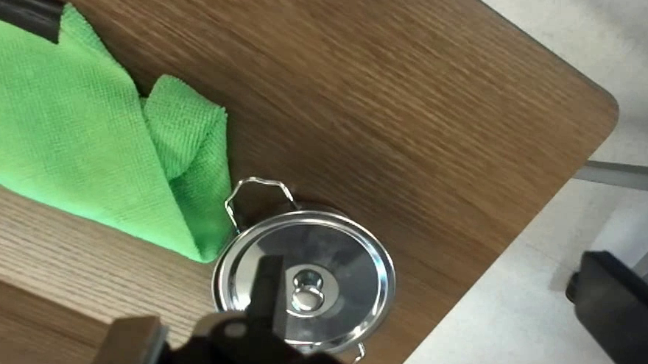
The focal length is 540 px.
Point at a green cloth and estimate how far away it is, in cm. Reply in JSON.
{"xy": [19, 103], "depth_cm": 25.9}
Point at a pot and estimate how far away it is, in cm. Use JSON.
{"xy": [260, 185], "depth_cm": 30.7}
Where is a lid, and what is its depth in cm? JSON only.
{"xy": [347, 260], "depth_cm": 29.9}
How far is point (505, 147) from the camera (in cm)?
30.3
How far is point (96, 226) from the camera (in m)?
0.316
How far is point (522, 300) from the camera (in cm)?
120.8
